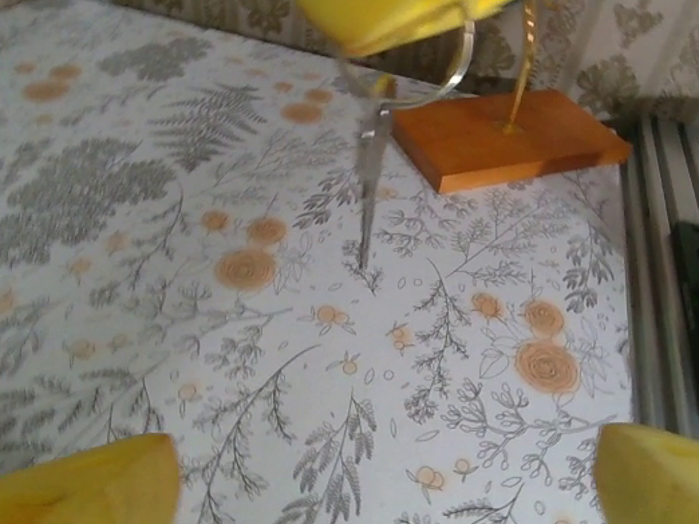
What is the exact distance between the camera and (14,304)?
317 mm

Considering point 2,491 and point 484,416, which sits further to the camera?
point 484,416

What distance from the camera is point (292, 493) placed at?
0.813 feet

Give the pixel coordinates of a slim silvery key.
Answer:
(368, 197)

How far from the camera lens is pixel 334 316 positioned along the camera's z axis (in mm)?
328

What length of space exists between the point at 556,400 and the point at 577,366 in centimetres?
3.2

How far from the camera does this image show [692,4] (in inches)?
19.59

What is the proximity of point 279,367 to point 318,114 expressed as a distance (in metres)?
0.29

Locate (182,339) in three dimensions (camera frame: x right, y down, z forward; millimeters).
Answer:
(-97, 45, 308)

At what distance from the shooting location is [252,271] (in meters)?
0.35

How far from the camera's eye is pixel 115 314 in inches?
12.49

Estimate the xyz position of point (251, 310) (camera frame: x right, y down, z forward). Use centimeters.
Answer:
(-6.1, 3.0, 32.8)

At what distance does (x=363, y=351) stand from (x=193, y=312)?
10.7 cm

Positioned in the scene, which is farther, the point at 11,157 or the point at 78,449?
the point at 11,157

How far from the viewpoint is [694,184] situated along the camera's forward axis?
480 millimetres

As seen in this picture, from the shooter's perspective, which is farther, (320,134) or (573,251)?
(320,134)

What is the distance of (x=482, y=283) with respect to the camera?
36.1 centimetres

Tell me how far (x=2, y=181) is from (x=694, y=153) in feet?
2.06
